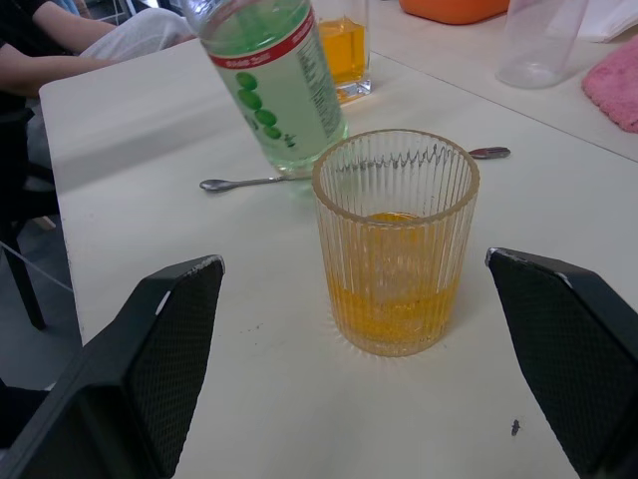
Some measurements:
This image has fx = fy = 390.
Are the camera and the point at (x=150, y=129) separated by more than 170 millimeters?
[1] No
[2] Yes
[2]
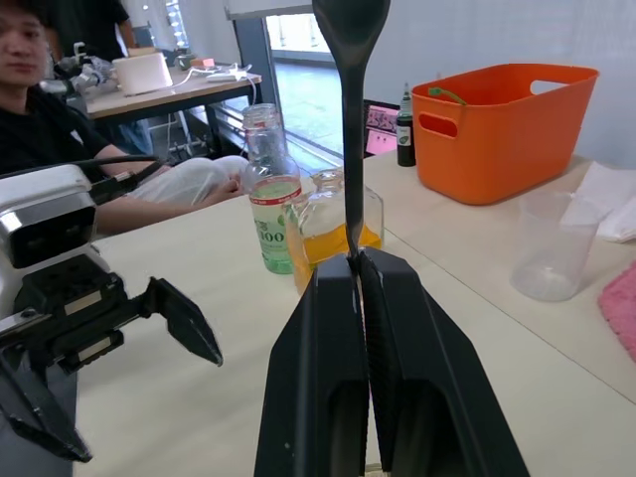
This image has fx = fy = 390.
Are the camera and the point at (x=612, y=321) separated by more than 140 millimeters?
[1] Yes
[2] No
[1]
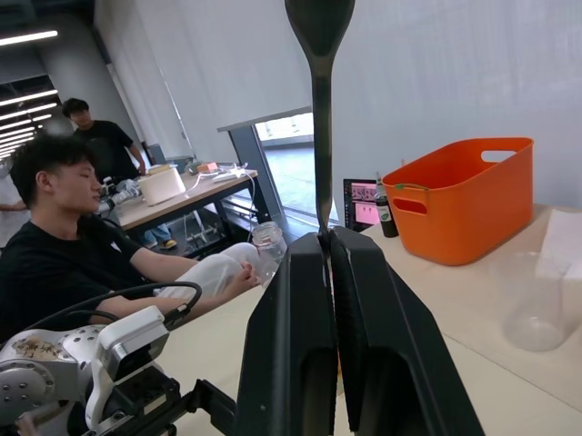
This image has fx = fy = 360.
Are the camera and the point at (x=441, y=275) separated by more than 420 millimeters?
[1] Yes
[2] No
[1]
